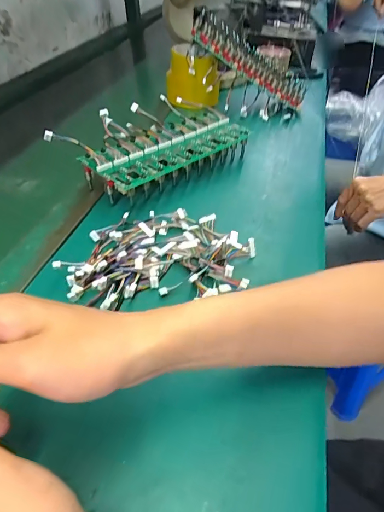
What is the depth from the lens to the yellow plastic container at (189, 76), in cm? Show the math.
Edge pixels: (187, 45), (187, 108)
Real size across the view ≈ 12.8 cm
Apparent size = 108 - 45 = 63 px
Focal length ≈ 360 px
Depth = focal length × real size / apparent size = 360 × 12.8 / 63 = 73.1 cm
